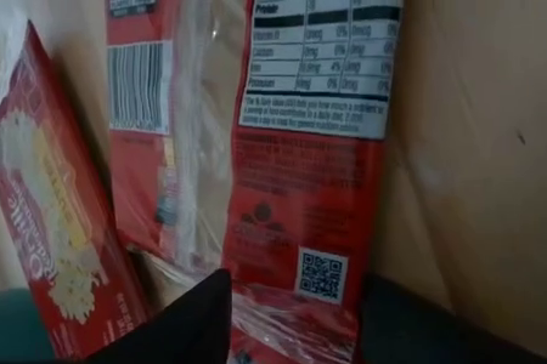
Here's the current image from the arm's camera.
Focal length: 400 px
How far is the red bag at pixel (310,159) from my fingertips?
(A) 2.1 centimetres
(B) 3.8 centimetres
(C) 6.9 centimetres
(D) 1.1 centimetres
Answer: (B) 3.8 centimetres
